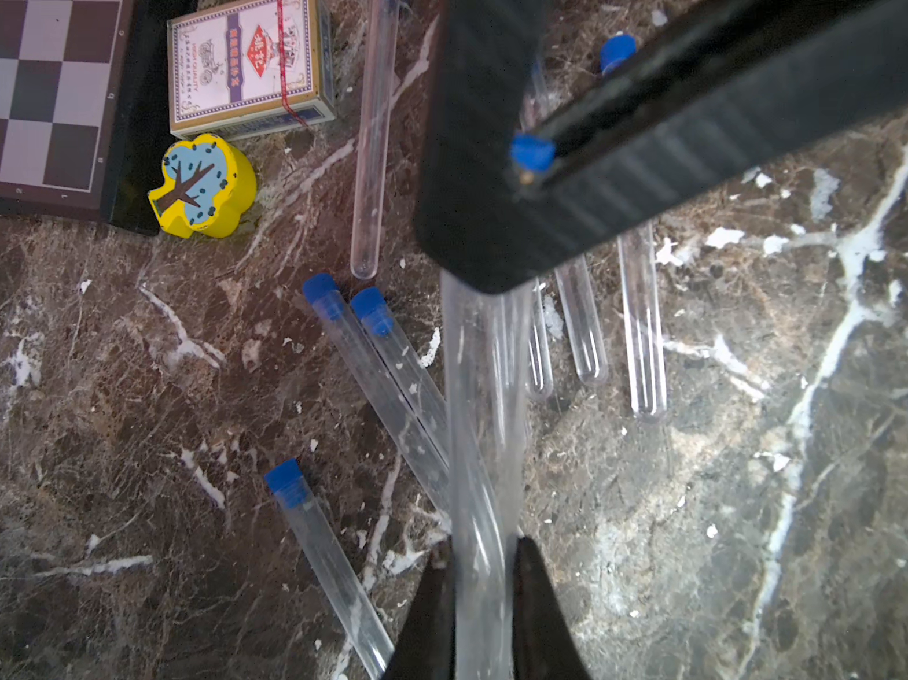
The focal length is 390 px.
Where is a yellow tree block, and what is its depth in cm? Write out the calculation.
Location: (202, 200)
Endpoints: (163, 172), (248, 208)
Size in the image = sqrt((248 - 163)^2 + (208 - 172)^2) = 92 px
True size: about 4.9 cm
Depth = focal length * true size / size in the image = 390 * 4.9 / 92 = 20.8 cm
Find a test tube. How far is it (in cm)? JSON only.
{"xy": [367, 637], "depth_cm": 19.5}
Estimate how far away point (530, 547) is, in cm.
8.0
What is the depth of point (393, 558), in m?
0.20
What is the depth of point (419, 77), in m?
0.20
